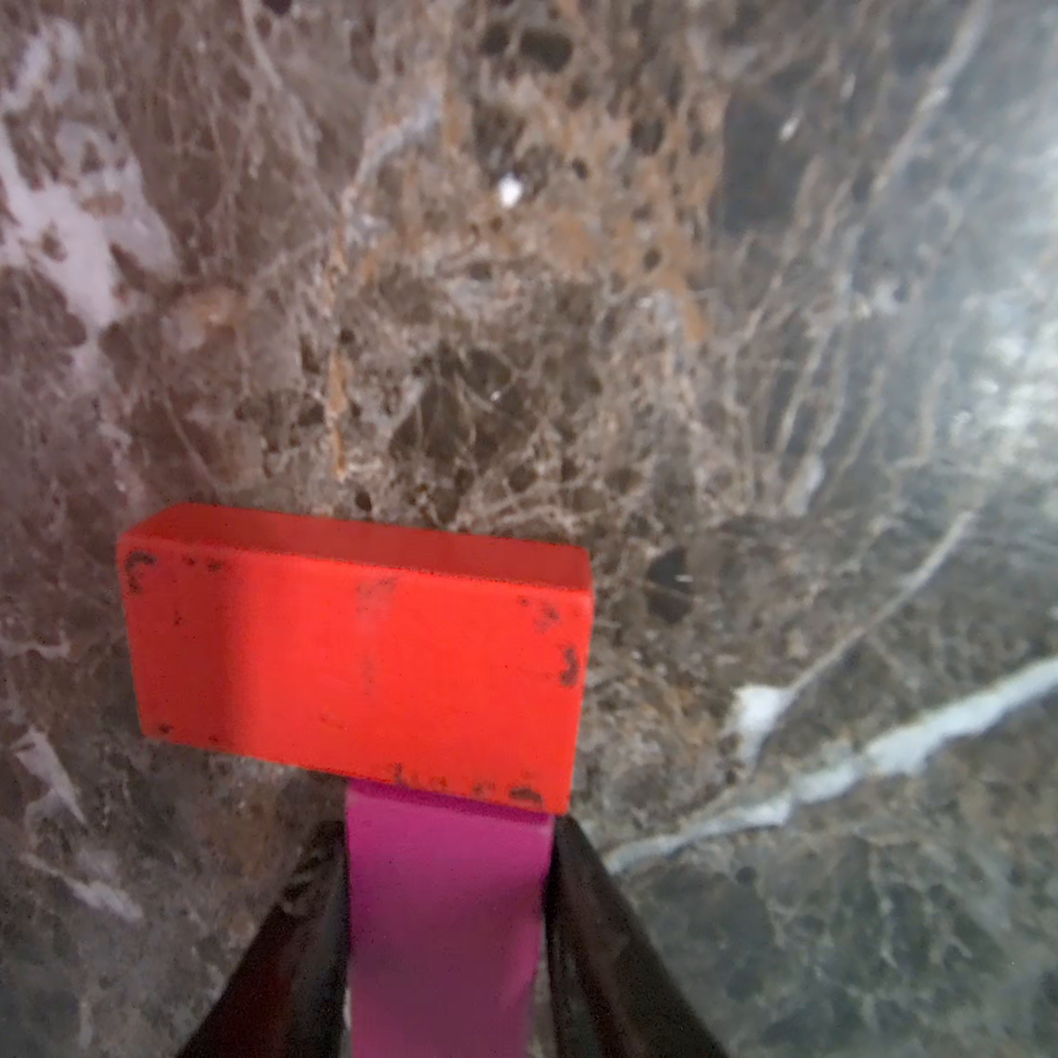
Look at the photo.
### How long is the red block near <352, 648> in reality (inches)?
2.4

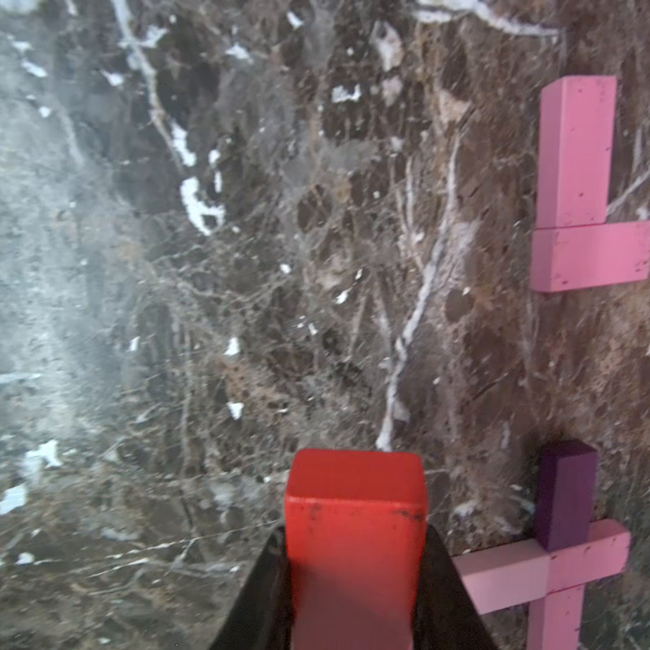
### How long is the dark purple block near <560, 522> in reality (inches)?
2.5

